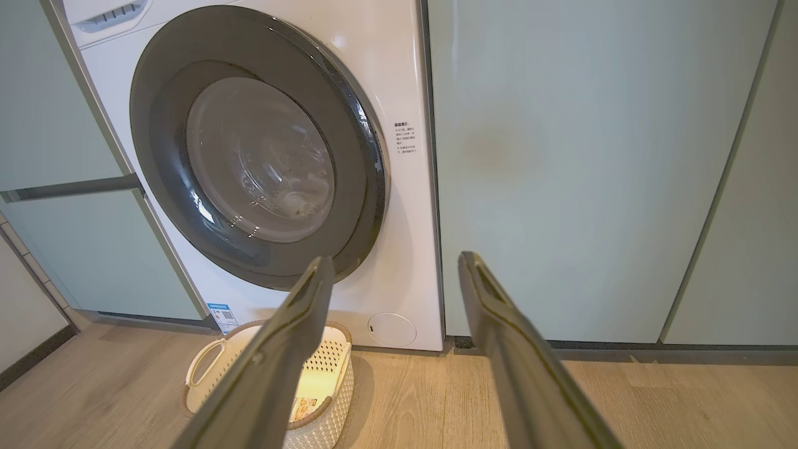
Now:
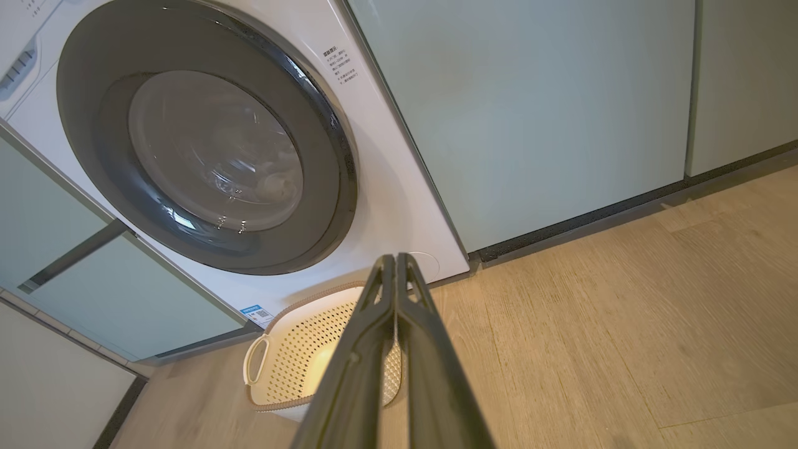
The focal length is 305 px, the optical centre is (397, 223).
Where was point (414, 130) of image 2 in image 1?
[444, 213]
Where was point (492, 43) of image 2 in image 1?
[537, 172]
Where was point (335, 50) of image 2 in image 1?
[405, 125]
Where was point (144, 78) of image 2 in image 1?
[230, 76]
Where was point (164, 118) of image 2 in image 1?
[229, 112]
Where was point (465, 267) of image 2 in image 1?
[439, 346]
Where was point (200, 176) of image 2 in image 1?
[234, 172]
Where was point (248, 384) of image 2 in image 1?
[188, 385]
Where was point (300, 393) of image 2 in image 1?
hidden
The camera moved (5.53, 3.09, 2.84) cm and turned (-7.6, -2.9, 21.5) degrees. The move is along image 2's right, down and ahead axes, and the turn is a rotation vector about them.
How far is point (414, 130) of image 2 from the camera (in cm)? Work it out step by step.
Match in image 1: (444, 213)
Lens distortion: small
With the camera's turn undone = (444, 213) rotated by (7.6, 2.9, -21.5) degrees = (446, 153)
Shift in x = 446 − 414 = 32 px
Pixels from centre = 446 − 397 = 49 px
Depth = (focal length × move right − pixels from centre × move ahead) / shift = (305 × 5.53 − 49 × 2.84) / 32 = (1686.65 − 139.16) / 32 = 1547.49 / 32 = 48.4 cm
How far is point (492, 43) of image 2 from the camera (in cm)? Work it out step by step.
Match in image 1: (537, 172)
Lens distortion: small
With the camera's turn undone = (537, 172) rotated by (7.6, 2.9, -21.5) degrees = (524, 74)
Shift in x = 524 − 492 = 32 px
Pixels from centre = 524 − 397 = 127 px
Depth = (focal length × move right − pixels from centre × move ahead) / shift = (305 × 5.53 − 127 × 2.84) / 32 = (1686.65 − 360.68) / 32 = 1325.97 / 32 = 41.4 cm
